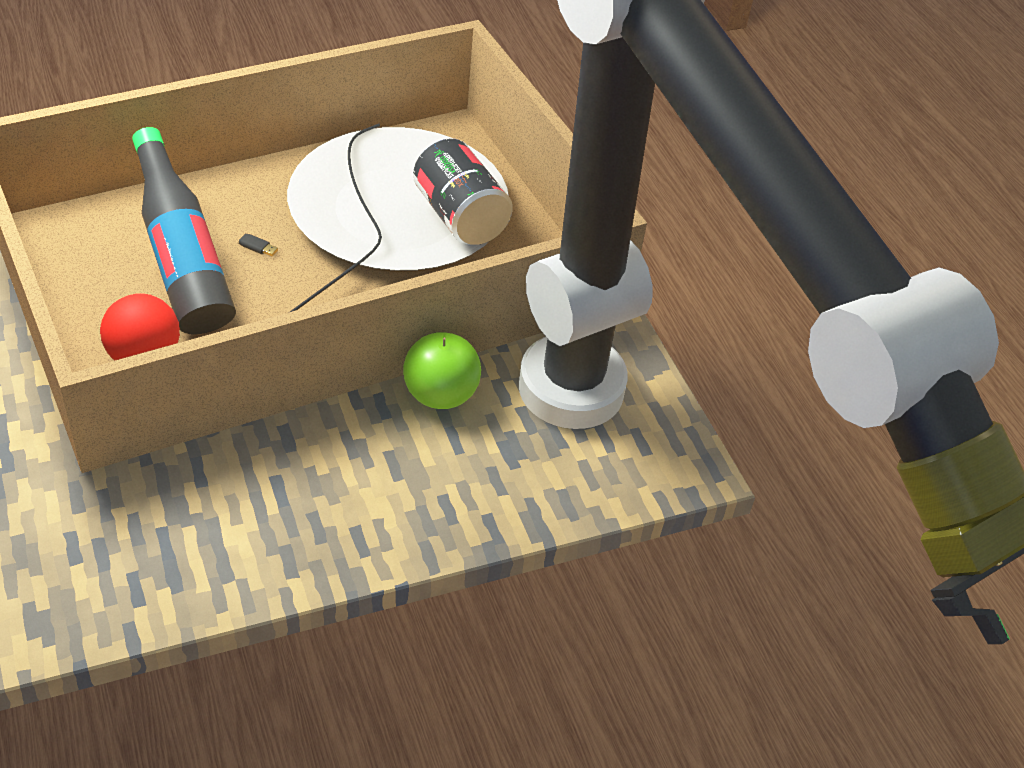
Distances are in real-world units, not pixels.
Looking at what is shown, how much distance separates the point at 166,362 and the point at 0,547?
220 millimetres

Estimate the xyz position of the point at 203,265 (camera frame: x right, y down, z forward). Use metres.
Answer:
(-0.312, -0.120, 1.336)

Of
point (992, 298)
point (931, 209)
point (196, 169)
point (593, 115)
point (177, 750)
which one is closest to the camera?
point (593, 115)

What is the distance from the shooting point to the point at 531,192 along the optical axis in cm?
156.8

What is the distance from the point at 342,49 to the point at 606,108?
0.55 meters

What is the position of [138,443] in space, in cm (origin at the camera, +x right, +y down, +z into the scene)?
(-35.2, 5.6, 124.5)

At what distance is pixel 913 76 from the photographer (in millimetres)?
3015

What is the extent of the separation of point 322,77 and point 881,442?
1200 mm

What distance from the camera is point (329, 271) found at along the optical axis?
1447 millimetres

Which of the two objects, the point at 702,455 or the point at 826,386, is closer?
the point at 826,386

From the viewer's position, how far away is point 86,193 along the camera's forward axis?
58.80 inches

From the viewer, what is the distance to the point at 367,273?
57.08 inches

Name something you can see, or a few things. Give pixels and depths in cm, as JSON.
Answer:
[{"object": "USB stick", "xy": [257, 244], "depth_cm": 145.3}, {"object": "plate", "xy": [384, 195], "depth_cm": 153.5}]

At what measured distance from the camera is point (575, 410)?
4.271 ft

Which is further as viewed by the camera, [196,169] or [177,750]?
[177,750]

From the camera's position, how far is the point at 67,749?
5.754ft

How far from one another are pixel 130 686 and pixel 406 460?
2.524 feet

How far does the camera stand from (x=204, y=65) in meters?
2.81
